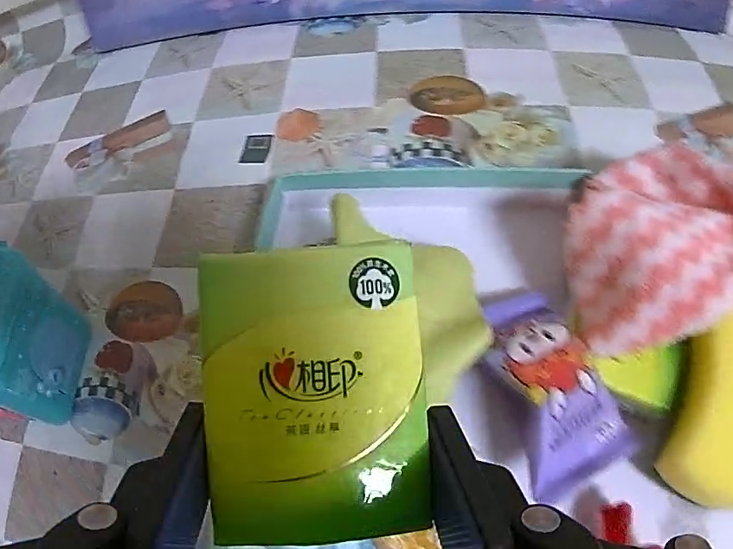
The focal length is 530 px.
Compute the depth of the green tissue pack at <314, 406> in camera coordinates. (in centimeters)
The green tissue pack at <314, 406> lies at roughly 10.0cm from the camera.
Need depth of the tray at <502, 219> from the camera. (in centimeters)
In this image, the depth of the tray at <502, 219> is roughly 28.6cm.
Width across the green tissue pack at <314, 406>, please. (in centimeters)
The width across the green tissue pack at <314, 406> works out to 4.3cm.
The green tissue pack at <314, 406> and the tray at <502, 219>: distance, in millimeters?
The distance separating the green tissue pack at <314, 406> and the tray at <502, 219> is roughly 221mm.
